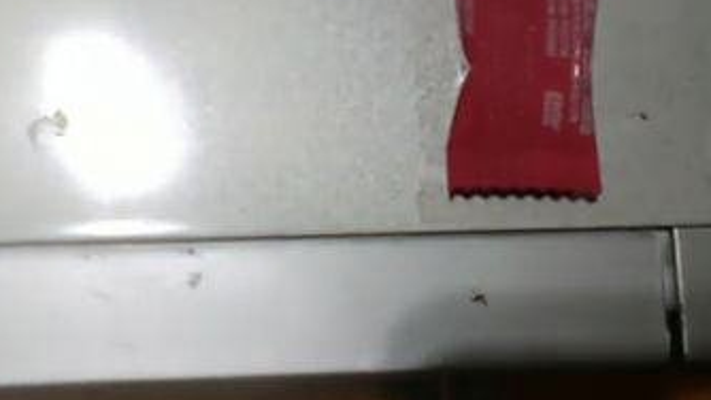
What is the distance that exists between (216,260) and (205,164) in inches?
0.64

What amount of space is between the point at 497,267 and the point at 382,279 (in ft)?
0.065

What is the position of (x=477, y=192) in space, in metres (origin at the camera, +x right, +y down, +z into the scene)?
(0.021, -0.001, 0.165)

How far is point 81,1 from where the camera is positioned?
163mm

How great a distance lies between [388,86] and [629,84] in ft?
0.137

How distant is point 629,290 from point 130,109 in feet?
0.297

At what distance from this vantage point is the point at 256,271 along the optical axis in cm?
16.2

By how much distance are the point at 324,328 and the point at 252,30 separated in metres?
0.052

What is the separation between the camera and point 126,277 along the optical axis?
16.1 centimetres

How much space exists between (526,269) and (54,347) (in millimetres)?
81

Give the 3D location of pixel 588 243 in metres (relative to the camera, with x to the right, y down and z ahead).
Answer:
(0.040, 0.008, 0.167)

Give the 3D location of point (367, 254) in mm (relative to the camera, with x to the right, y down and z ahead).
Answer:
(2, 9, 164)

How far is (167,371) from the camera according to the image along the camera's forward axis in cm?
16.0

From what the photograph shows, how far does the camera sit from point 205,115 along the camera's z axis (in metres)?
0.163

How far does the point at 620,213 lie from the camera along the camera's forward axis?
0.167 meters

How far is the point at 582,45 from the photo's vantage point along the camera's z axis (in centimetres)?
16.3

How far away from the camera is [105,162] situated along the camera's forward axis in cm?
16.1

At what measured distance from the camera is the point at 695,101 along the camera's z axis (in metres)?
0.169
